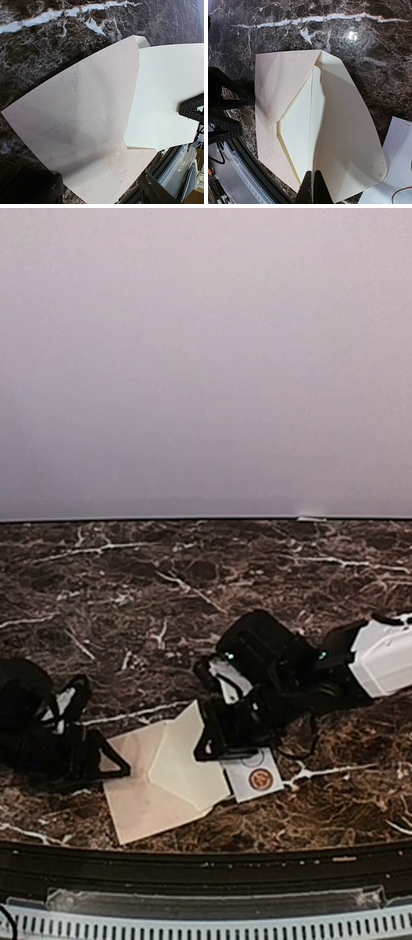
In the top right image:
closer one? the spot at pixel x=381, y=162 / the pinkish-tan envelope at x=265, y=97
The spot at pixel x=381, y=162
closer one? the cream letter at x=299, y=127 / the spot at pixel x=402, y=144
The spot at pixel x=402, y=144
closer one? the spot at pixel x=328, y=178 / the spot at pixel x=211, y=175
The spot at pixel x=328, y=178
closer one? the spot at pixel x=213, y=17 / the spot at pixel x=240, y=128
The spot at pixel x=240, y=128
